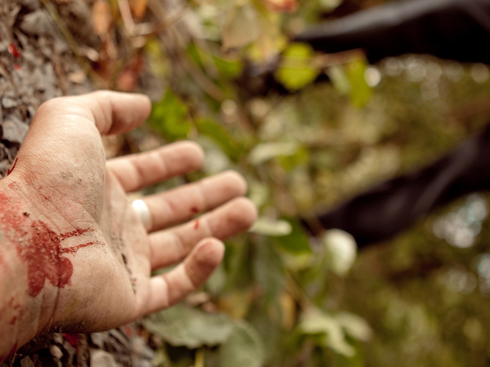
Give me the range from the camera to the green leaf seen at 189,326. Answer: approx. 37.3 centimetres
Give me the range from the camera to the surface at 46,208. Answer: approx. 26.1 centimetres
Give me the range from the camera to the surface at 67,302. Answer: approx. 25.5 centimetres
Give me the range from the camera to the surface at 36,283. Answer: approx. 24.0 centimetres
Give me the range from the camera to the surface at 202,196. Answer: approx. 39.8 centimetres
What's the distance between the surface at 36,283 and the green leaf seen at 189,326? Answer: approx. 15.5 centimetres
